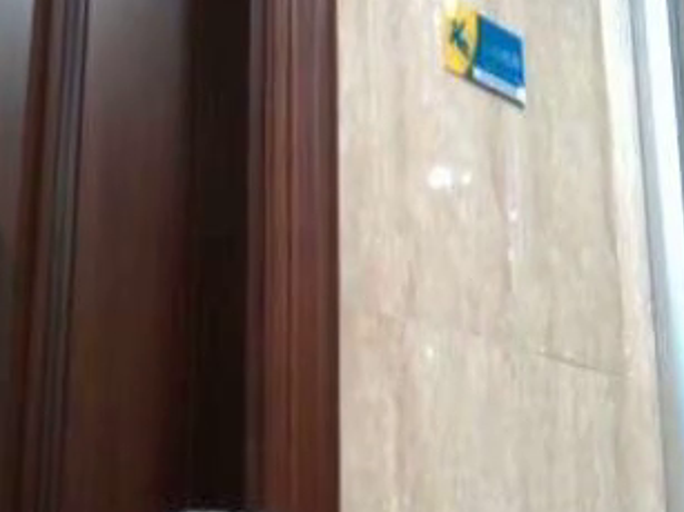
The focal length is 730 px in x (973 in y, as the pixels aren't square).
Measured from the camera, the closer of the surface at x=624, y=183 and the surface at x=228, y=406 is the surface at x=228, y=406.
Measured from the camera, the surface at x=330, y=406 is 56.4 centimeters away.
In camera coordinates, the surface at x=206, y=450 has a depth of 58.2 centimeters.
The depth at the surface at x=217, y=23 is 67.7 centimeters.
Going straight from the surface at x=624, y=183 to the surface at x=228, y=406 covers 55.7 centimeters.
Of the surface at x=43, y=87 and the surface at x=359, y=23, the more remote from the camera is the surface at x=359, y=23.
